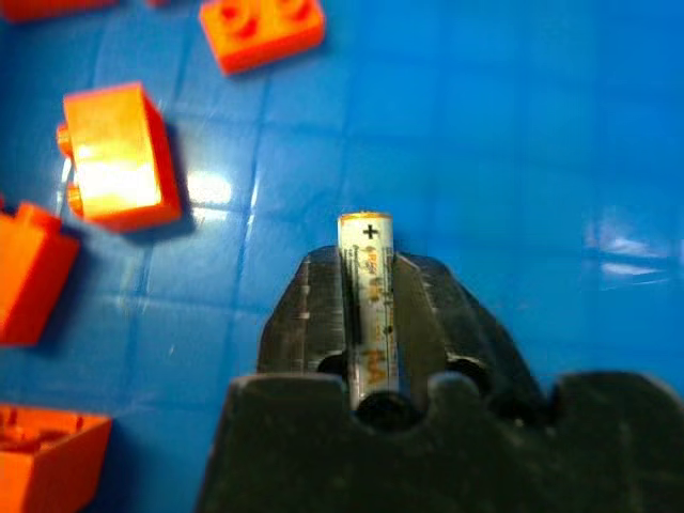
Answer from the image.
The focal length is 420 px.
> Depth estimate for the battery at (368, 288), please.
1. 10.6 cm 2. 72.0 cm 3. 38.0 cm 4. 20.1 cm
1. 10.6 cm
> How far does the camera sit from point (345, 153)?
1. 20.8 cm 2. 6.1 cm 3. 38.4 cm 4. 11.3 cm
4. 11.3 cm
> Guess how far point (397, 367) is from the lens.
1. 4.7 cm 2. 10.2 cm
2. 10.2 cm
> How far apart, point to point, are the battery at (368, 288) and point (387, 280)?
0.6 cm
